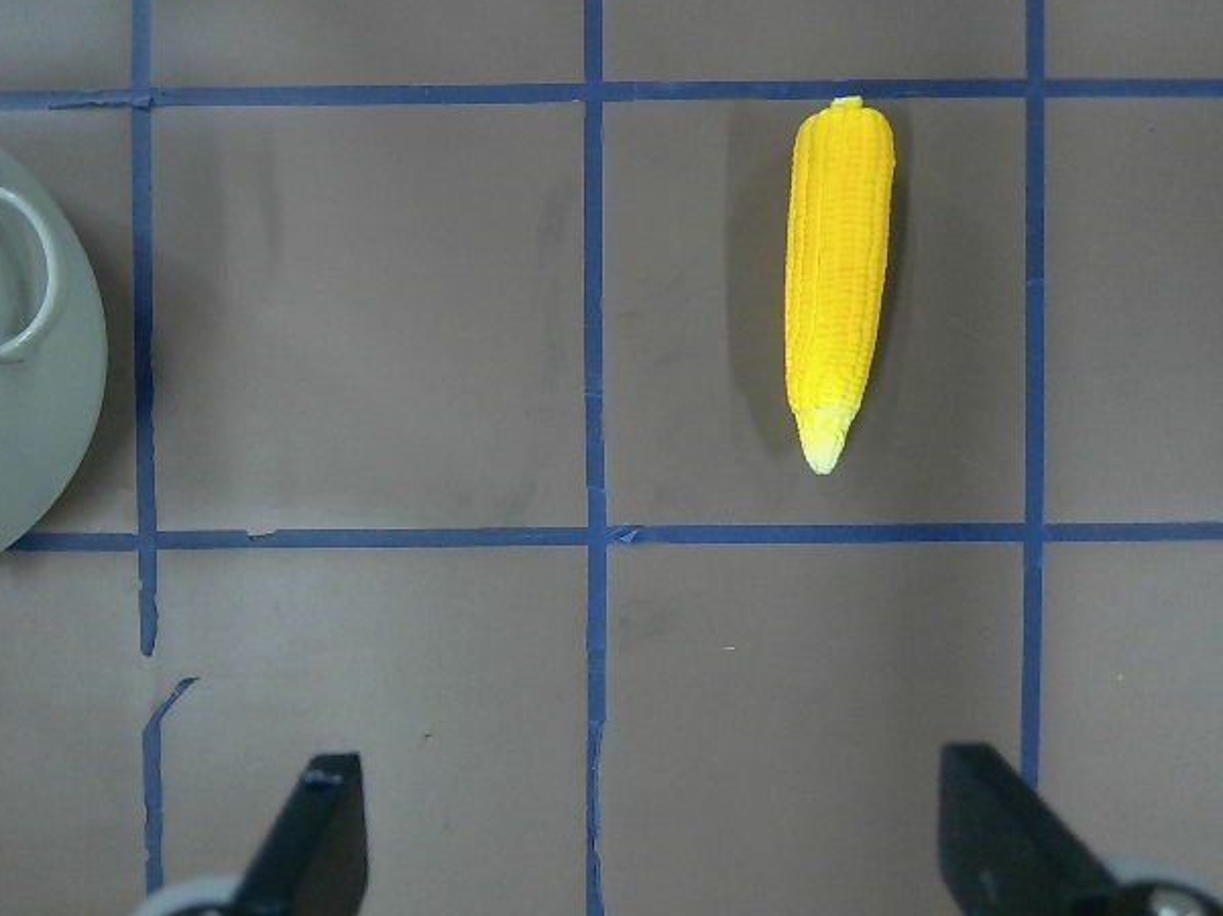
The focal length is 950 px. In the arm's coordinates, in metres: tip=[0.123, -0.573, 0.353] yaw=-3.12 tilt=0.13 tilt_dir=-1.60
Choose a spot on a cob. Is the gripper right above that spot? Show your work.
Cob: at (841, 192)
Where the gripper would land: (602, 554)
Gap right in the picture ~ 0.120 m
Gap up in the picture ~ 0.179 m
Picture right, in the arm's axes = (cos(yaw), sin(yaw)) = (cos(-3.12), sin(-3.12)) = (-1.000, -0.022)
Picture up, in the arm's axes = (-sin(yaw), cos(yaw)) = (0.022, -1.000)
Move = gap right * picture right + gap up * picture up = 0.120 * (-1.000, -0.022) + 0.179 * (0.022, -1.000) = (-0.116, -0.182) m
New position = tip + move = (0.123, -0.573) + (-0.116, -0.182) = (0.007, -0.755) m
Length of the move = sqrt((-0.116)**2 + (-0.182)**2) = 0.216 m
Lined up (within 0.02 m)? 0.216 >= 0.02, so no
